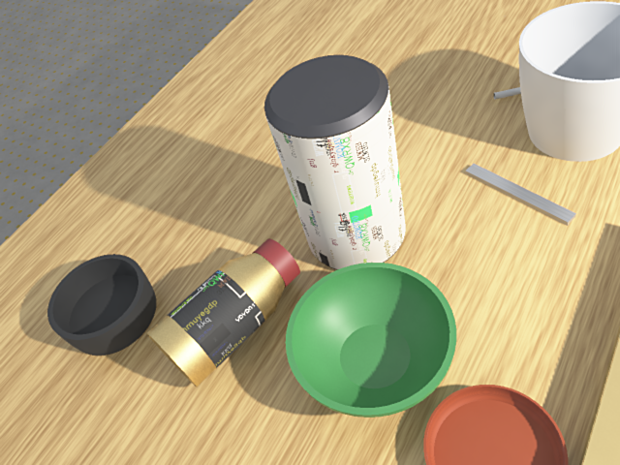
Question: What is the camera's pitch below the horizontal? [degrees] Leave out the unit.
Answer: 49

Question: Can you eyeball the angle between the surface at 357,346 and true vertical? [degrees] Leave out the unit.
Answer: 90

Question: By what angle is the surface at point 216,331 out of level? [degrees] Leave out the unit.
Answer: 52

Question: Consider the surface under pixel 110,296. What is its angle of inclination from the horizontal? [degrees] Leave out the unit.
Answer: 0

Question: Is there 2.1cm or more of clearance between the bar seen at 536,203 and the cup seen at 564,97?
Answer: Yes.

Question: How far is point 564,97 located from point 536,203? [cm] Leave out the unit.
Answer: 6.8

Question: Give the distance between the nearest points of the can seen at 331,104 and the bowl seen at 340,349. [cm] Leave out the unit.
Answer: 1.4

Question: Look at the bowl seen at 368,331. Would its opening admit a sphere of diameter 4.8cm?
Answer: Yes.

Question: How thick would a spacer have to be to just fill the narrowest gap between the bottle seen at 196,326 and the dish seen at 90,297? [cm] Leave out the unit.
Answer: 2.4

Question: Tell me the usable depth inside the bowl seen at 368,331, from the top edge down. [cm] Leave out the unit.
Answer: 2.7

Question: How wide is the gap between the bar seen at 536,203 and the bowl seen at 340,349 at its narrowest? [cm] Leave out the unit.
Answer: 10.4

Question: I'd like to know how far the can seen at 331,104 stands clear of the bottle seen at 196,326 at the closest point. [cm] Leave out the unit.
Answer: 1.8

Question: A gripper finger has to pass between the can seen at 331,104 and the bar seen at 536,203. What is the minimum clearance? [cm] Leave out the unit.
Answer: 5.7

